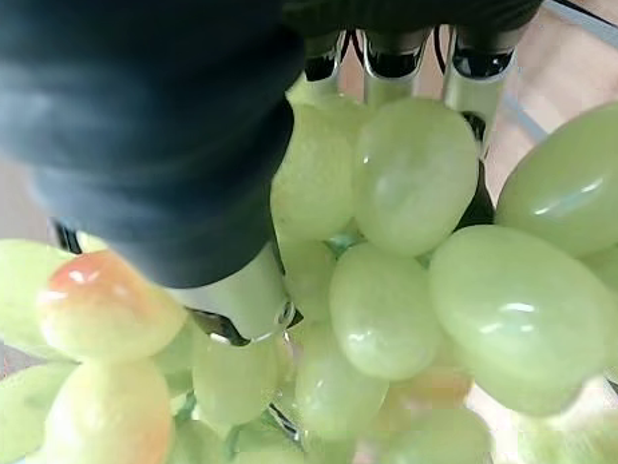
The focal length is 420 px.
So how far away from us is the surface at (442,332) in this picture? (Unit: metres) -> approx. 0.09 metres
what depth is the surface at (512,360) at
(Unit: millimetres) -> approx. 74 millimetres
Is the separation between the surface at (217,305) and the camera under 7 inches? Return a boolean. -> true
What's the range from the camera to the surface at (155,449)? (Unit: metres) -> approx. 0.10 metres
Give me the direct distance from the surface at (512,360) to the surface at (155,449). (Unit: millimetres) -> approx. 82 millimetres
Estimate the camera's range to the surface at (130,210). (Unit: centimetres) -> approx. 6 centimetres
